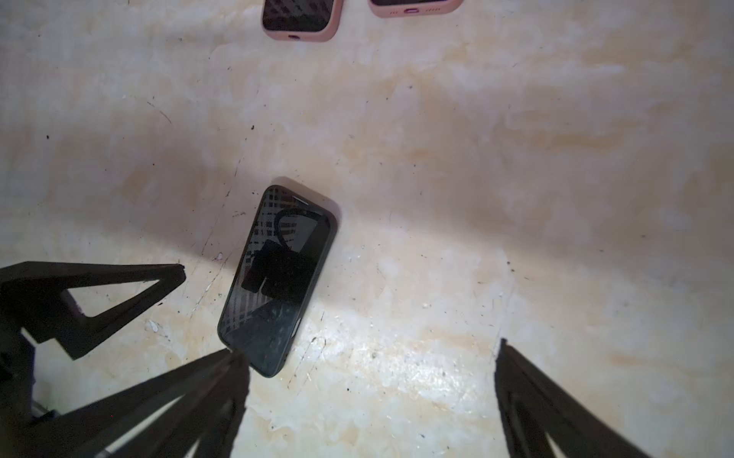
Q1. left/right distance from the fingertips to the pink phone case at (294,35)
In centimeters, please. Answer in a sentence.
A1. To be in line with the pink phone case at (294,35), the fingertips should slide 6.4 centimeters to the left.

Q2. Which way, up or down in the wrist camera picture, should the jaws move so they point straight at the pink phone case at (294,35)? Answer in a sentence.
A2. The gripper, to aim squarely at the pink phone case at (294,35), must move in the image up.

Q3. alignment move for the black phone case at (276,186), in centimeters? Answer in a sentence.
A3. The sideways and vertical offset from the gripper's axis to the black phone case at (276,186) is 8.0 centimeters to the left and 1.5 centimeters up.

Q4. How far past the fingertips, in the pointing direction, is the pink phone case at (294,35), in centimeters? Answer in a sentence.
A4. The forward distance from the fingertips along the gripper's axis to the pink phone case at (294,35) is 20.6 centimeters.

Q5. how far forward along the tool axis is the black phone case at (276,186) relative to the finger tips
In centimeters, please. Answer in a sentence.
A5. The axial distance from the jaws to the black phone case at (276,186) is 15.0 centimeters.

